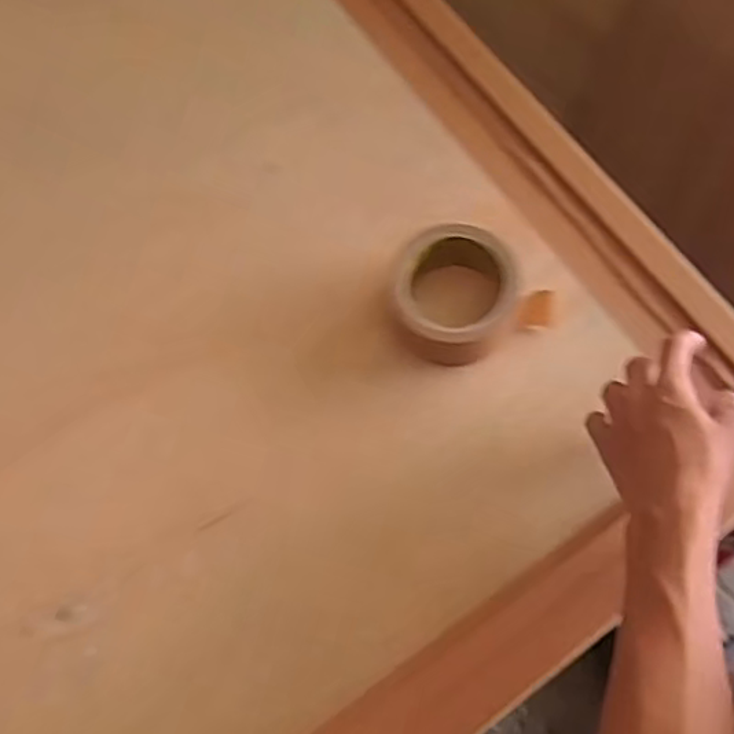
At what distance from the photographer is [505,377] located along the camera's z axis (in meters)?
0.607

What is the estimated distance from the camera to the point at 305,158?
2.322 ft

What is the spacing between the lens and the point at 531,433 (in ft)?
1.942

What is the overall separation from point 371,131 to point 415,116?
4.3 centimetres

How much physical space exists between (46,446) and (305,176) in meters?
0.295

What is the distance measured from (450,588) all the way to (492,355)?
0.567 feet

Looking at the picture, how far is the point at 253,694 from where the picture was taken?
56.0cm

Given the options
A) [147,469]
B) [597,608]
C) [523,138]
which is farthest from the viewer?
[523,138]

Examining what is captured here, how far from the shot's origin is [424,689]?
551 millimetres

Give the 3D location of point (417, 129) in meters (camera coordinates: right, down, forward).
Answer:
(0.046, -0.213, 0.706)

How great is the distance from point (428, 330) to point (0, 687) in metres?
0.357

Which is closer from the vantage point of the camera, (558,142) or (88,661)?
(88,661)

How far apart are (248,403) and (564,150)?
33.1 cm

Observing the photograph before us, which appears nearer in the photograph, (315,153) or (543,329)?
(543,329)

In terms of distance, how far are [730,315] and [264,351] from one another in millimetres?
366

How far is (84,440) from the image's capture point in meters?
0.620

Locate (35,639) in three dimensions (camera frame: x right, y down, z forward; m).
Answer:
(-0.213, 0.175, 0.574)

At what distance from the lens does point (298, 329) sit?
2.137ft

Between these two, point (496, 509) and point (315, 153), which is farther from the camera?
point (315, 153)

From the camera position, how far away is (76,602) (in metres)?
0.582

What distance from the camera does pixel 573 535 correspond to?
0.557 metres

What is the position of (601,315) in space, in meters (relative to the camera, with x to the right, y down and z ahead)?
(0.186, -0.041, 0.621)

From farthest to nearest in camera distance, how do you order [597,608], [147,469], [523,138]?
1. [523,138]
2. [147,469]
3. [597,608]
